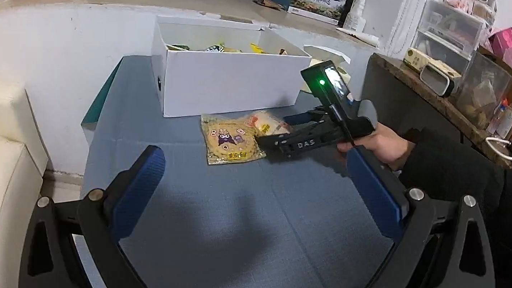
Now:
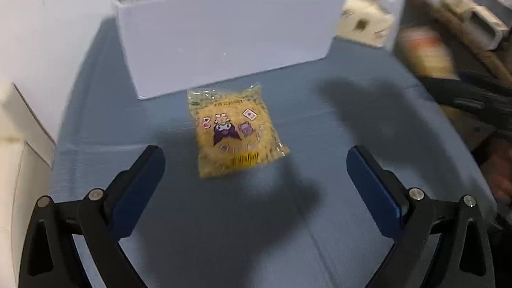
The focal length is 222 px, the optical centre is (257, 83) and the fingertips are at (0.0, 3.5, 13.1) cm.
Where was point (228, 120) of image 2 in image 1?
[227, 133]
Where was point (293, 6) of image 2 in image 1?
[274, 67]
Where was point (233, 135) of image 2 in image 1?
[230, 141]
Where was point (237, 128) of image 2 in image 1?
[233, 138]
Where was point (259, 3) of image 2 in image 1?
[252, 64]
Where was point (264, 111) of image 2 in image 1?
[250, 131]
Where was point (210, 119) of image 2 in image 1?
[216, 131]
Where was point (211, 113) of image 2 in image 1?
[217, 128]
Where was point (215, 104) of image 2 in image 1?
[219, 123]
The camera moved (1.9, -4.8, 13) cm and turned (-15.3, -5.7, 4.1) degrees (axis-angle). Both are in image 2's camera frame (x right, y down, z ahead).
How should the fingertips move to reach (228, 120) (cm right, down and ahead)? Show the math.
In image 1: (227, 133)
Lens distortion: small
Corrected for the turn = (227, 133) rotated by (15.3, 5.7, -4.1) degrees = (251, 74)
Disparity in y = 74 − 120 = -46 px
Pixels from centre = 74 − 83 = -9 px
Depth = (focal length × move down − pixels from centre × move ahead) ÷ disparity = (222 × (-4.8) − (-9) × 13) ÷ (-46) = (-1065.6 − (-117)) ÷ (-46) = -948.6 ÷ (-46) = 20.6 cm
Right of the camera ≈ -2.8 cm
Down from the camera ≈ 3.6 cm
Offset = (right, down, depth) − fingertips = (-2.8, 3.6, 20.6) − (0.0, 3.5, 13.1) = (-2.8, 0.1, 7.5) cm
If I closed now, would that point be between the fingertips? no
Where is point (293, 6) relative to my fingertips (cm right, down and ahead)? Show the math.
In image 1: (274, 67)
Lens distortion: small
Corrected for the turn = (274, 67) rotated by (15.3, 5.7, -4.1) degrees = (295, 2)
Disparity in y = 2 − 6 = -4 px, too small to triangulate
Estimated depth ≈ 24.0 cm
Right of the camera ≈ 4.1 cm
Down from the camera ≈ -8.7 cm
Offset = (right, down, depth) − fingertips = (4.1, -8.7, 24.0) − (0.0, 3.5, 13.1) = (4.1, -12.2, 10.9) cm
If I closed now, would that point be between the fingertips? no
